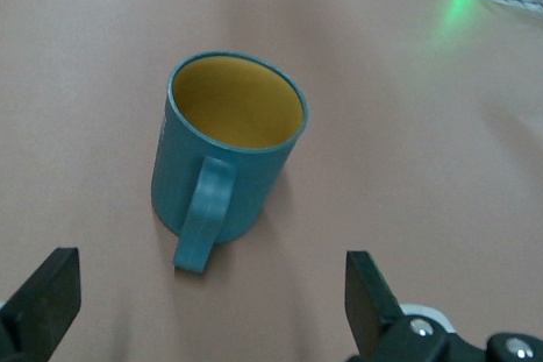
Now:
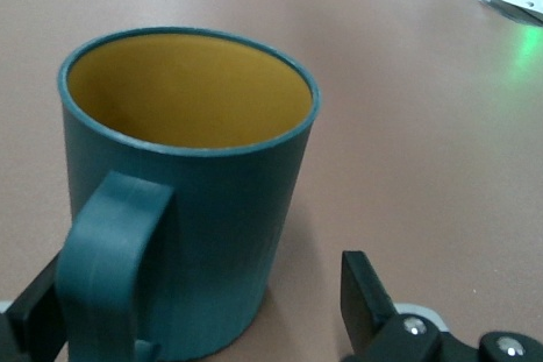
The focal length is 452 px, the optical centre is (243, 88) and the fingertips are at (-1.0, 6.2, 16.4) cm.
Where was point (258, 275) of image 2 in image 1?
[264, 201]
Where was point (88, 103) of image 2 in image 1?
[182, 107]
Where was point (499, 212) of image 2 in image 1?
[406, 157]
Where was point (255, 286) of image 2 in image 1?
[257, 207]
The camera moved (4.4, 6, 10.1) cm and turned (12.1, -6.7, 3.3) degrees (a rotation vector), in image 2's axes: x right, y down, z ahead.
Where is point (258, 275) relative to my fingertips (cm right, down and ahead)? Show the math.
Match in image 1: (264, 201)
Lens distortion: small
Corrected for the turn = (264, 201) rotated by (-12.1, 6.7, -3.3) degrees = (332, 309)
Parallax in x = 332 − 258 = 74 px
Pixels from centre = 332 − 243 = 89 px
Depth = (focal length × move right − pixels from centre × move ahead) ÷ parallax = (452 × 4.4 − 89 × 10.1) ÷ 74 = (1988.8 − 898.9) ÷ 74 = 1089.9 ÷ 74 = 14.7 cm
Right of the camera = (x − centre x) × depth ÷ focal length = (258 − 243) × 14.7 ÷ 452 = 0.5 cm
Down from the camera = (y − centre y) × depth ÷ focal length = (275 − 88) × 14.7 ÷ 452 = 6.1 cm
Offset = (right, down, depth) − fingertips = (0.5, 6.1, 14.7) − (-1.0, 6.2, 16.4) = (1.5, -0.1, -1.7) cm
Would closing now pinch that exact spot? yes
